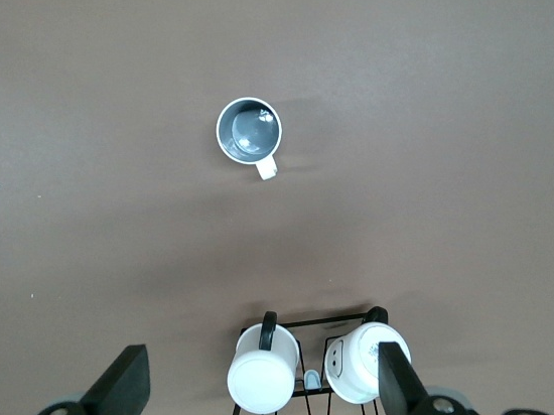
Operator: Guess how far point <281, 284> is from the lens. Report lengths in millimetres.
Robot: It's roughly 623mm from the lens.
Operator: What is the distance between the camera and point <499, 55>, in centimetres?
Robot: About 53.2cm.
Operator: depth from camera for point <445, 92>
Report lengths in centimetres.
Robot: The camera is 54.7cm from point <445, 92>.
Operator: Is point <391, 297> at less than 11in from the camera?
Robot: no
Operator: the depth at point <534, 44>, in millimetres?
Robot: Close to 526mm.
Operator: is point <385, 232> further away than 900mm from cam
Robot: no
